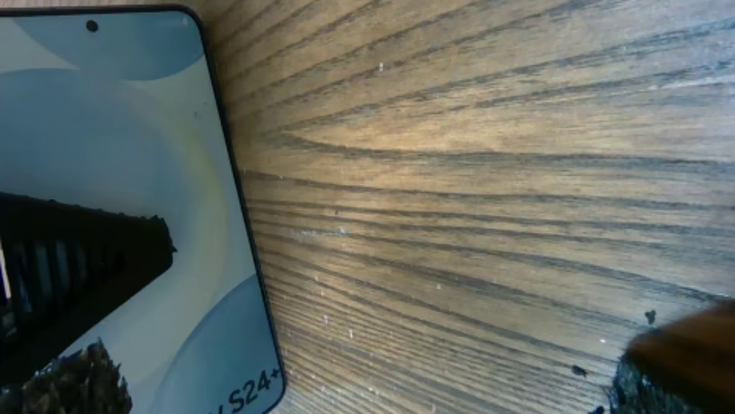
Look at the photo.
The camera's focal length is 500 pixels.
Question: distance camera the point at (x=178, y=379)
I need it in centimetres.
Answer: Looks like 17.3 cm.

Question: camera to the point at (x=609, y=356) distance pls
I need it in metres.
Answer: Depth: 0.101 m.

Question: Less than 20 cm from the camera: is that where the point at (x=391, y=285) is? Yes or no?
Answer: yes

